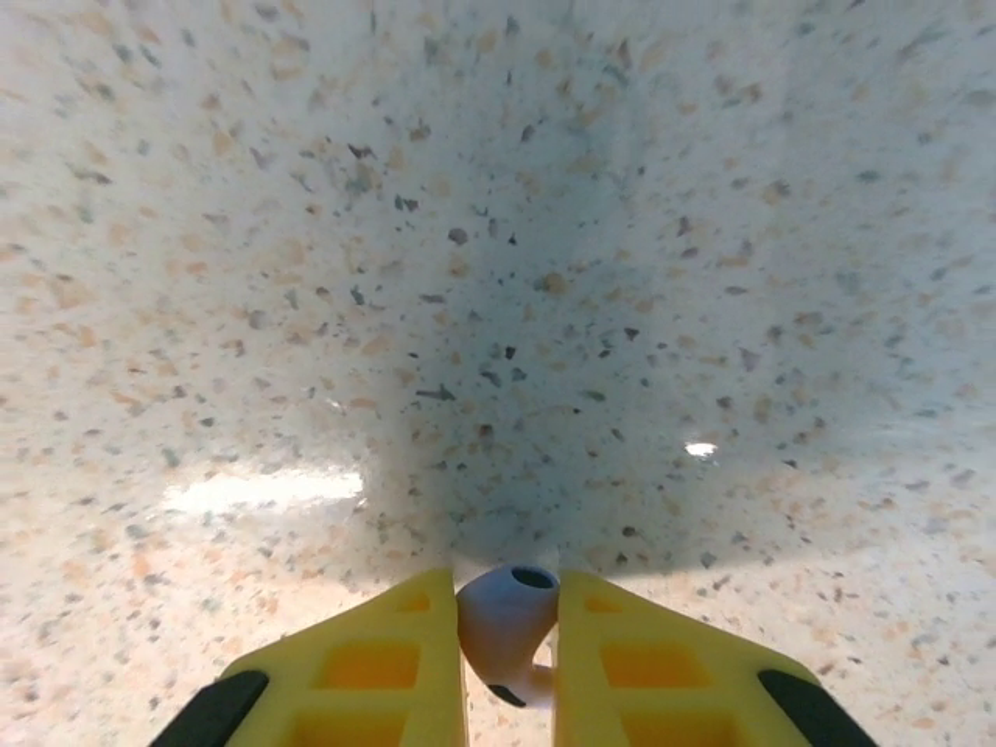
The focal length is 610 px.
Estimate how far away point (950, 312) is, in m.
0.084
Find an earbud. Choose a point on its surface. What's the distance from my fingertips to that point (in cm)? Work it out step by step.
Where the fingertips would meet: at (509, 606), depth: about 9.3 cm
Earbud: at (506, 607), depth: about 8.6 cm
Forward = object depth - fingertip depth = 8.6 - 9.3 = -0.7 cm
Right of the fingertips: about 0.0 cm
Down from the fingertips: about -0.2 cm
Total distance = sqrt(forward^2 + right^2 + down^2) = sqrt((-0.7)^2 + 0.0^2 + (-0.2)^2) = 0.7 cm
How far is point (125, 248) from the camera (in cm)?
8.0
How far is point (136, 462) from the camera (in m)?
0.092
